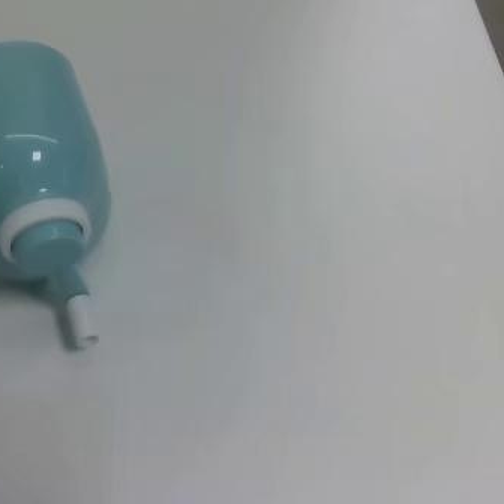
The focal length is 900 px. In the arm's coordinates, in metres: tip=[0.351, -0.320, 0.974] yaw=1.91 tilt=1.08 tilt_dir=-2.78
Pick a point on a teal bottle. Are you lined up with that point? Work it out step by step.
Teal bottle: pixel (23, 167)
Going straight down, the gripper lands: below the image
Error right in the image ≈ -0.066 m
Error up in the image ≈ 0.159 m
Image right, in the arm's axes = (cos(yaw), sin(yaw)) = (cos(1.91), sin(1.91)) = (-0.333, 0.943)
Image up, in the arm's axes = (-sin(yaw), cos(yaw)) = (-0.943, -0.333)
Move = error right × image right + error up × image up = -0.066 × (-0.333, 0.943) + 0.159 × (-0.943, -0.333) = (-0.128, -0.115) m
Target = tip + move = (0.351, -0.320) + (-0.128, -0.115) = (0.223, -0.435) m
Distance to move = √((-0.128)² + (-0.115)²) = 0.172 m
Lined up (within 0.02 m)? 0.172 ≥ 0.02, so no
